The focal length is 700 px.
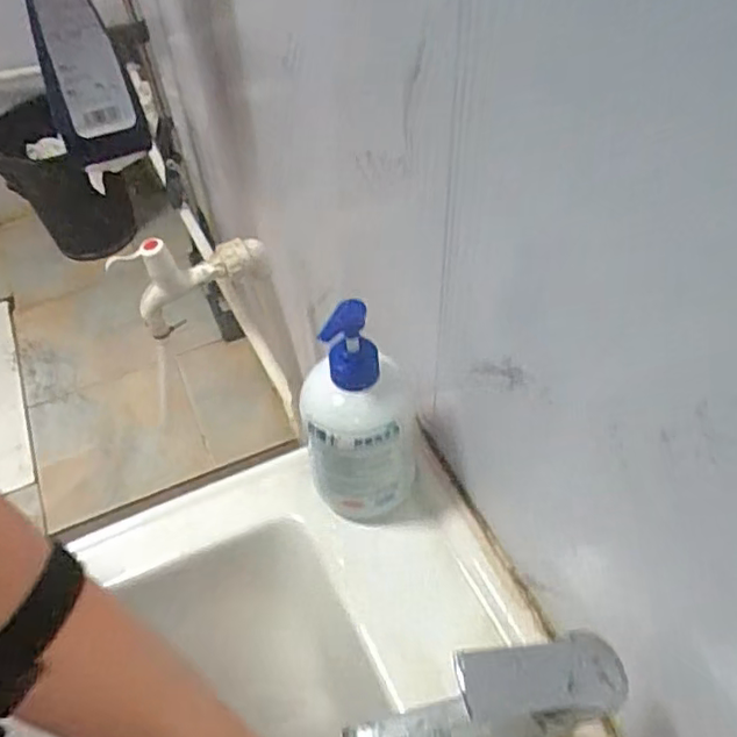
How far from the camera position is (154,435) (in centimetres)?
123.1

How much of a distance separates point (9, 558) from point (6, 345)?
1293mm

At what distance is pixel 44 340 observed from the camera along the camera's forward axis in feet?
4.885

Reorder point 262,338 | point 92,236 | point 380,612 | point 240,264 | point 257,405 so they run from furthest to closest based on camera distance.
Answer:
point 92,236 → point 257,405 → point 262,338 → point 240,264 → point 380,612

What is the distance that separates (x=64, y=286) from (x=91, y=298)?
70 millimetres

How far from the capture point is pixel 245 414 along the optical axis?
1.253 m

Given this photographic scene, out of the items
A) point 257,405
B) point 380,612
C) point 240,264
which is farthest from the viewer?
point 257,405

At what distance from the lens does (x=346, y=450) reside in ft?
1.461

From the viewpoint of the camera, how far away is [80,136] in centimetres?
73.4

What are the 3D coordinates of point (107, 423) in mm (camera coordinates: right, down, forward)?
(-478, 101, 1262)

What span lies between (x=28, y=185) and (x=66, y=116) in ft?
3.005

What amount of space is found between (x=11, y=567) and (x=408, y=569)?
280mm

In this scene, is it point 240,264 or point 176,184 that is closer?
point 240,264

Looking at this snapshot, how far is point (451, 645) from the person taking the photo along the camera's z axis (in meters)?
0.490

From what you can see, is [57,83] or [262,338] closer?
[57,83]

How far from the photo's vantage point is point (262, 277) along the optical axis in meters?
0.724

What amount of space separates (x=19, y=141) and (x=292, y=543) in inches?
52.77

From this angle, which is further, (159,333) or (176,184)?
(176,184)

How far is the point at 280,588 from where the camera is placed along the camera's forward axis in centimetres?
51.7

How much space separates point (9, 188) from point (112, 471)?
2.499 ft

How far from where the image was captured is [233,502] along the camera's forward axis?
534mm

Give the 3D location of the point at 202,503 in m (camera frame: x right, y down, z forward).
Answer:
(-0.127, 0.104, 0.531)

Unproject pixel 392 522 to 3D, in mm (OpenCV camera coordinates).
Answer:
(17, 114, 518)
